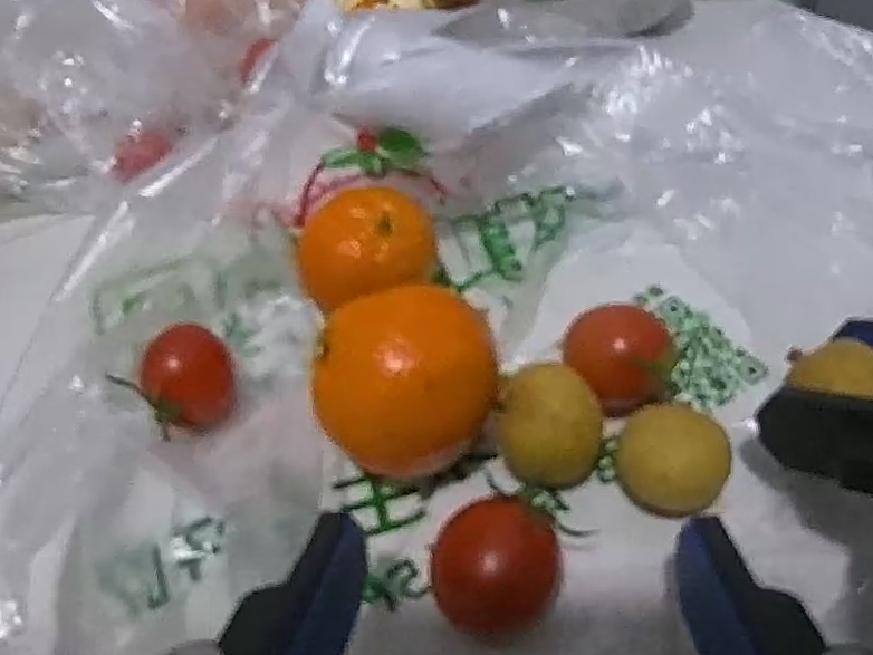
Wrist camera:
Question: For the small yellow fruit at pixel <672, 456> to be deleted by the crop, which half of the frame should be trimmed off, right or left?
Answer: Right.

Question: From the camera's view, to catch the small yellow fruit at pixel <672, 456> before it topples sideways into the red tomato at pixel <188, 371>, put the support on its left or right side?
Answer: Left.

